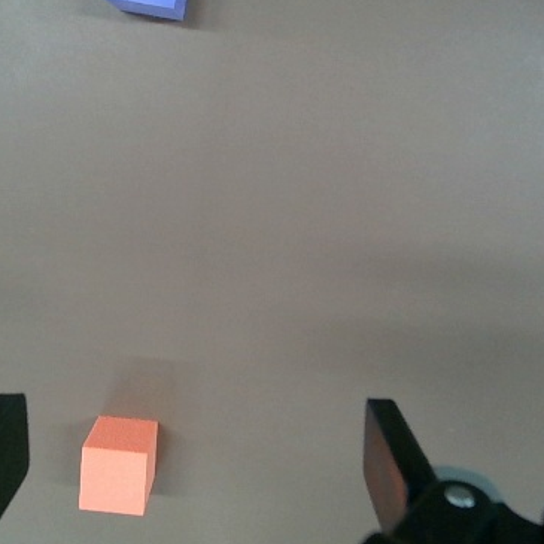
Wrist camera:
1. Is the orange block at (118, 465) small enough across to fit a 4 centimetres opening?
no
2. distance from camera to the orange block at (118, 465)? Measure in centimeters.
52.5
